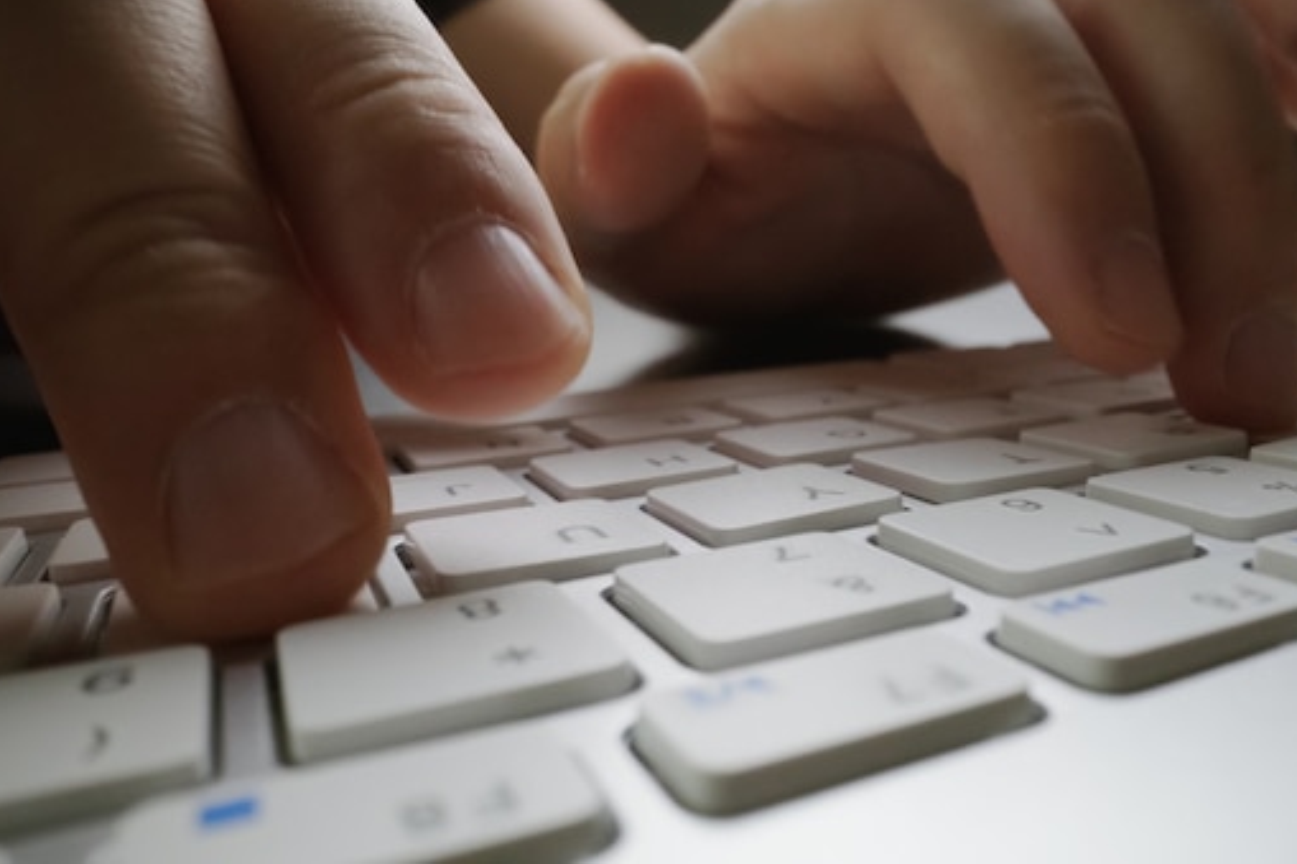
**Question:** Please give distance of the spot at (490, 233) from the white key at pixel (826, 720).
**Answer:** 0.036 m

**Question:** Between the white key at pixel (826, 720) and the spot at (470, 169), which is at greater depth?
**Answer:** The spot at (470, 169)

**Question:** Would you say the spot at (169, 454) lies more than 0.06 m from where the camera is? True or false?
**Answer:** True

